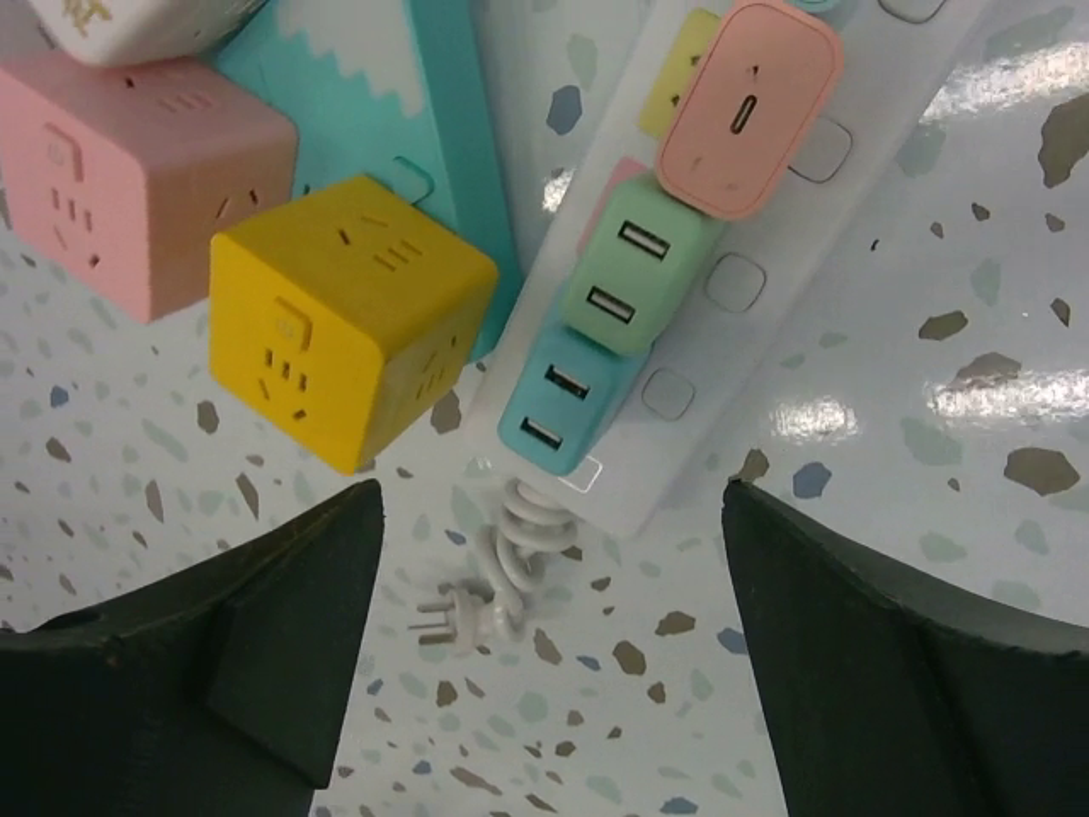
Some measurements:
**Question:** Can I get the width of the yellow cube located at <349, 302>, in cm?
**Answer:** 8.5cm

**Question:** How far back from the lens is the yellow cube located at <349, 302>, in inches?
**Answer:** 6.9in

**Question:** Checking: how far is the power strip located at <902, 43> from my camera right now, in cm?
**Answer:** 16.5cm

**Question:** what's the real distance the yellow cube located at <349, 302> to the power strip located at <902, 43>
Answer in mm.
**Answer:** 154mm

